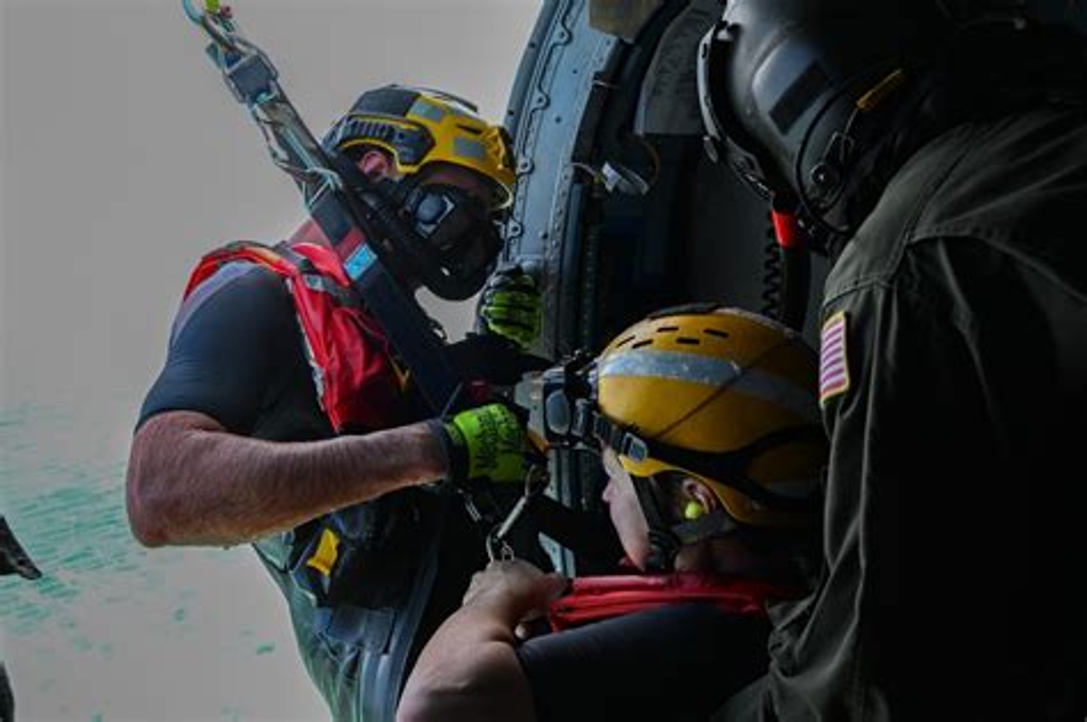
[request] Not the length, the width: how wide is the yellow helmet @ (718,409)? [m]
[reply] 0.23 metres
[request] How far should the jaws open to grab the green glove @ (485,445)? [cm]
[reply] 10 centimetres
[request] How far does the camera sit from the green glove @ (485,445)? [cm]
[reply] 211 centimetres
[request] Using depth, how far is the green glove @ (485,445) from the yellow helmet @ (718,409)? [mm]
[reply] 445 millimetres
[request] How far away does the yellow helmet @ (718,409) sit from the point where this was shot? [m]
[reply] 1.73 metres
